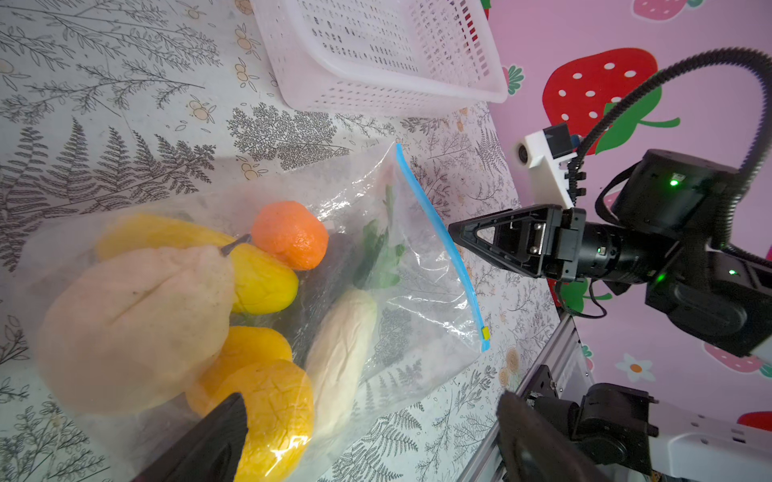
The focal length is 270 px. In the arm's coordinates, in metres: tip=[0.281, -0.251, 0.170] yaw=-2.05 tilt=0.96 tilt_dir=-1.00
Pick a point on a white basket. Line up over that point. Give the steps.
White basket: at (384, 57)
Spot straight below the gripper: (293, 387)
Error right in the image ≈ 0.125 m
Error up in the image ≈ 0.406 m
Image right, in the arm's axes = (cos(yaw), sin(yaw)) = (cos(-2.05), sin(-2.05)) = (-0.461, -0.887)
Image up, in the arm's axes = (-sin(yaw), cos(yaw)) = (0.887, -0.461)
Move = error right × image right + error up × image up = 0.125 × (-0.461, -0.887) + 0.406 × (0.887, -0.461) = (0.302, -0.298) m
New position = tip + move = (0.281, -0.251) + (0.302, -0.298) = (0.583, -0.549) m
Length of the move = √(0.302² + (-0.298)²) = 0.424 m
Lined up before the move (within 0.02 m)? 0.424 ≥ 0.02, so no
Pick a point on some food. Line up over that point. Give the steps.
Food: at (132, 333)
Spot straight below the gripper: (293, 387)
Error right in the image ≈ -0.076 m
Error up in the image ≈ 0.026 m
Image right, in the arm's axes = (cos(yaw), sin(yaw)) = (cos(-2.05), sin(-2.05)) = (-0.461, -0.887)
Image up, in the arm's axes = (-sin(yaw), cos(yaw)) = (0.887, -0.461)
Move = error right × image right + error up × image up = -0.076 × (-0.461, -0.887) + 0.026 × (0.887, -0.461) = (0.058, 0.055) m
New position = tip + move = (0.281, -0.251) + (0.058, 0.055) = (0.339, -0.196) m
Length of the move = √(0.058² + 0.055²) = 0.080 m
Lined up before the move (within 0.02 m)? 0.080 ≥ 0.02, so no
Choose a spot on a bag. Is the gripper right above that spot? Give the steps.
Bag: at (132, 288)
Spot straight below the gripper: (293, 387)
Error right in the image ≈ -0.080 m
Error up in the image ≈ 0.045 m
Image right, in the arm's axes = (cos(yaw), sin(yaw)) = (cos(-2.05), sin(-2.05)) = (-0.461, -0.887)
Image up, in the arm's axes = (-sin(yaw), cos(yaw)) = (0.887, -0.461)
Move = error right × image right + error up × image up = -0.080 × (-0.461, -0.887) + 0.045 × (0.887, -0.461) = (0.077, 0.050) m
New position = tip + move = (0.281, -0.251) + (0.077, 0.050) = (0.358, -0.201) m
Length of the move = √(0.077² + 0.050²) = 0.092 m
Lined up (within 0.02 m)? 0.092 ≥ 0.02, so no
